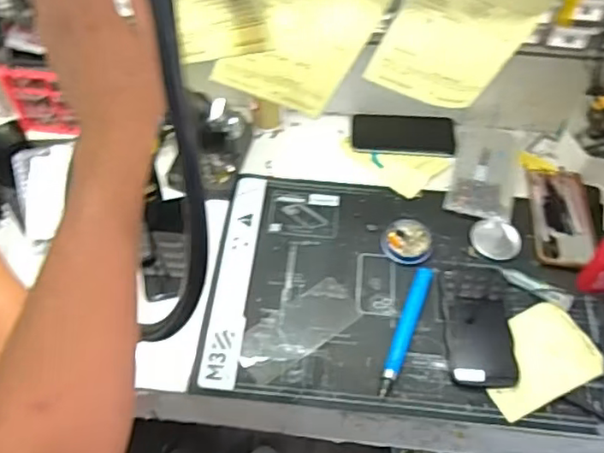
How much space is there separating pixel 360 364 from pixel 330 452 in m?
0.753

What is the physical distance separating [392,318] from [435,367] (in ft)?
0.267

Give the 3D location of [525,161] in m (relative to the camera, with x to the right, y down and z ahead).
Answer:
(0.331, -0.097, 0.889)

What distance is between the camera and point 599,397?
0.698 metres

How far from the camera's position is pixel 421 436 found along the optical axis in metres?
0.748

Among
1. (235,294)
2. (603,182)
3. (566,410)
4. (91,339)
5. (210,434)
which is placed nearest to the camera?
(91,339)

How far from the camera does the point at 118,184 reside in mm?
417

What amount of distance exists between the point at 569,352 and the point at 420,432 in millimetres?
205

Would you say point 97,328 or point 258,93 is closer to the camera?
point 97,328

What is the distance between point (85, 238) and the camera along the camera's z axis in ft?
1.301

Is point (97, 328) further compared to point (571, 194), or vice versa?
point (571, 194)

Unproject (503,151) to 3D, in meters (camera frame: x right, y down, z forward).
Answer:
(0.302, -0.112, 0.900)

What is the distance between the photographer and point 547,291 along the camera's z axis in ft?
2.514

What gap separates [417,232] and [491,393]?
0.228 meters

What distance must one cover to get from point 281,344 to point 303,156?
1.020ft

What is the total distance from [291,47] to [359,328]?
382mm

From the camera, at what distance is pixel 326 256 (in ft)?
2.661

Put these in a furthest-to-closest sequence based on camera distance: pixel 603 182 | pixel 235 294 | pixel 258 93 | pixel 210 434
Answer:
pixel 210 434, pixel 603 182, pixel 235 294, pixel 258 93

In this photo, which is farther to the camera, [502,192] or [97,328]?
[502,192]

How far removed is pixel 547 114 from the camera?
910mm

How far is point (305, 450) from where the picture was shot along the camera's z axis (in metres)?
1.401

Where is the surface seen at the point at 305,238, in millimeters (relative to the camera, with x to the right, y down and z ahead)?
(5, 16, 827)

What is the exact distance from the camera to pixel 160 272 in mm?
1185
